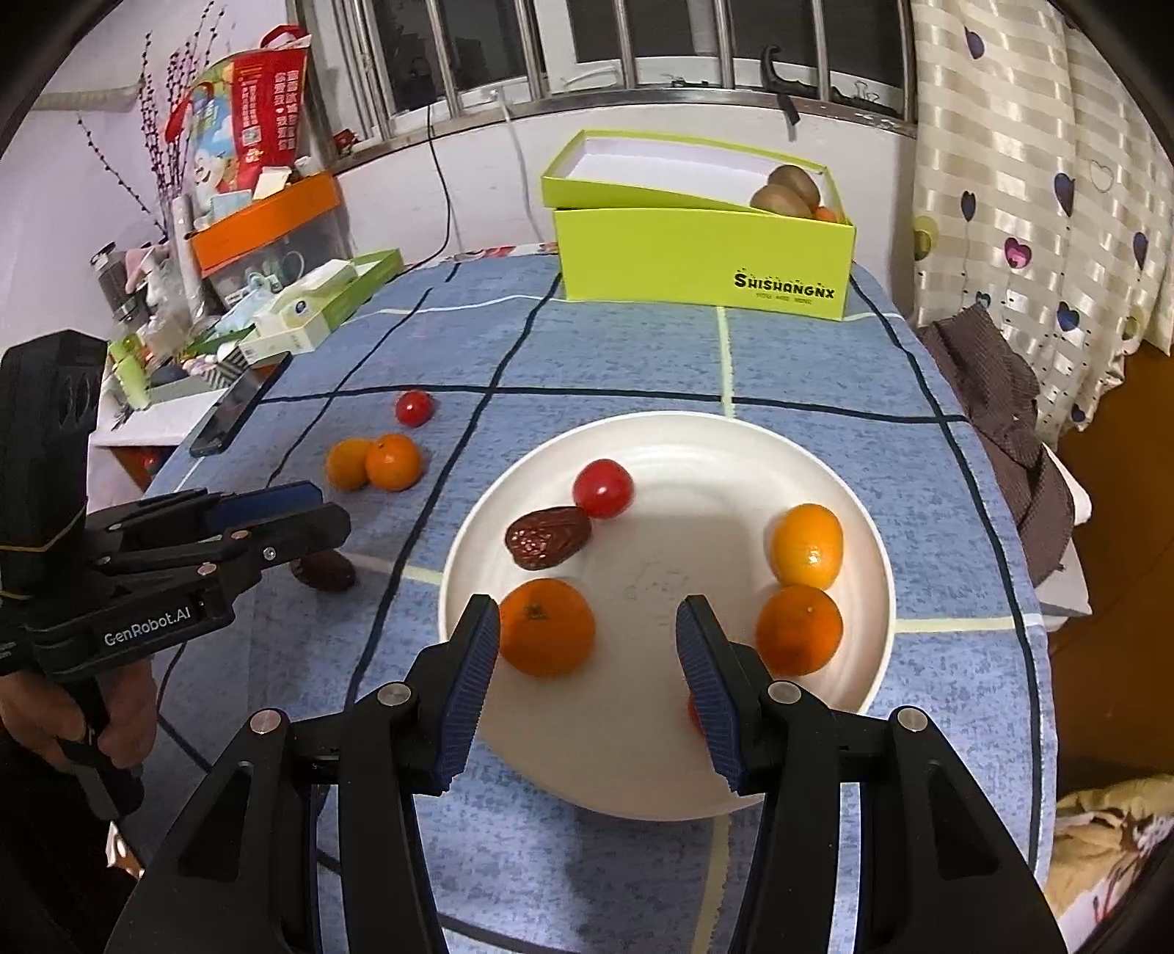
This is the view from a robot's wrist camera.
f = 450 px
| the red tomato at (x=605, y=488) width across (cm) | 2.8 |
| the lime green box at (x=654, y=216) or the white plate at (x=605, y=737) farther away | lime green box |
| viewer distance to the red tomato at (x=605, y=488) (cm) | 21.3 |
